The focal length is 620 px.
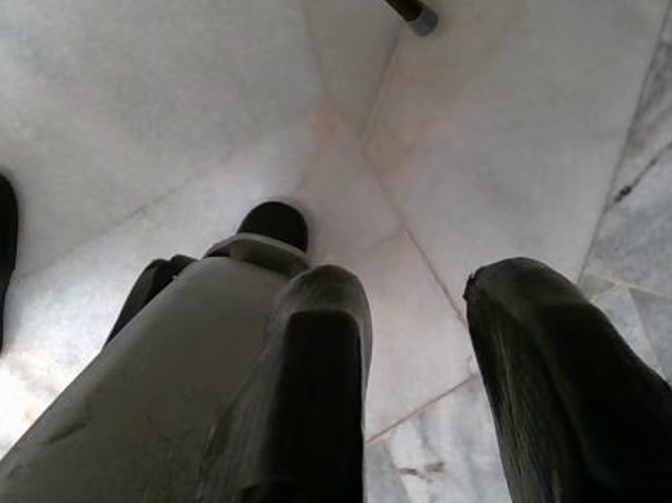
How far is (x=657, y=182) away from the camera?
63.9cm

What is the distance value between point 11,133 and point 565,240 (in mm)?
564

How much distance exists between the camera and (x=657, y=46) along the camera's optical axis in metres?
0.621

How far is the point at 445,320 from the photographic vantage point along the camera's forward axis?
641 mm

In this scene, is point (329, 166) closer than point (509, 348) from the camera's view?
No

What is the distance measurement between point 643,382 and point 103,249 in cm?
60.0

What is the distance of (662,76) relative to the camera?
62.6 cm

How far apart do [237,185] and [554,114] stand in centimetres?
32.8

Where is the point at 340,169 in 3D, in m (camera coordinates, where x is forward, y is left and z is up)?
(0.616, -0.004, 0.082)

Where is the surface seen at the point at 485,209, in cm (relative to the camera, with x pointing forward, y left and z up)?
(62.9, -15.1, 4.3)

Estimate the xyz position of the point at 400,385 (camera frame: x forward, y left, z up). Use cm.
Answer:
(64.5, -6.6, -13.7)

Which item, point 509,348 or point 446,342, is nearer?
point 509,348

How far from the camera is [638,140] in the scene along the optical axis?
63.2cm

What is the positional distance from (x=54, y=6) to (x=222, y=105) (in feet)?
0.615

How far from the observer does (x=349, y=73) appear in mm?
603

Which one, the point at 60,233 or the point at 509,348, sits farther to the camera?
the point at 60,233

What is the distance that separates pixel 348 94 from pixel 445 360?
11.39 inches

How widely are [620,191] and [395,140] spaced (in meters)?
0.240

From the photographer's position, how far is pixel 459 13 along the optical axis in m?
0.601

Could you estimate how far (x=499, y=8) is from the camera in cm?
60.4

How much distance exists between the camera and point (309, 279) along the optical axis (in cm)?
9.5
